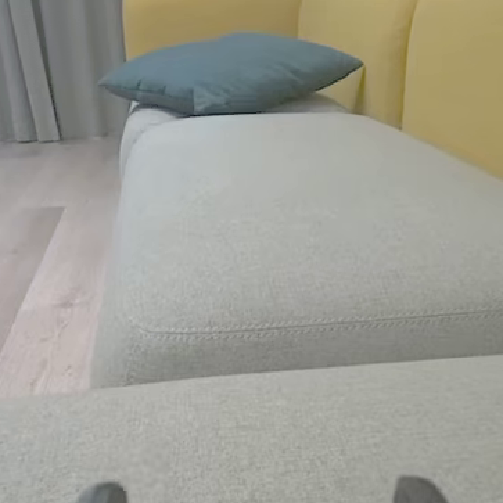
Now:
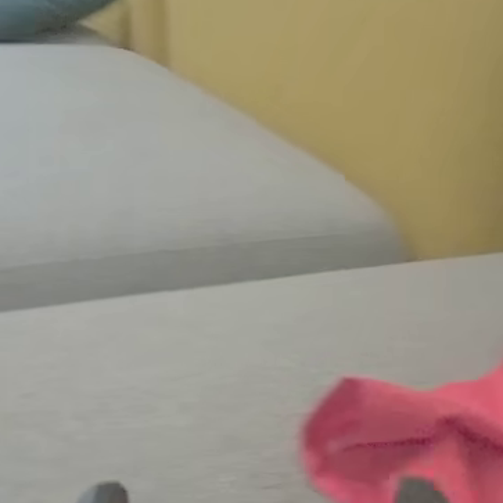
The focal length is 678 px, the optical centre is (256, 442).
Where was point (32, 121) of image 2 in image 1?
[293, 186]
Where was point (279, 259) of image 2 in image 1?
out of view
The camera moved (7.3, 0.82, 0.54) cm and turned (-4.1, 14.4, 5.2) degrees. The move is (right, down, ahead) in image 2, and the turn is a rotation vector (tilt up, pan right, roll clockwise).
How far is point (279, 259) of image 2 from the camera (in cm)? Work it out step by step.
Match in image 1: out of view, so can't triangulate
Depth ≈ 62.6 cm
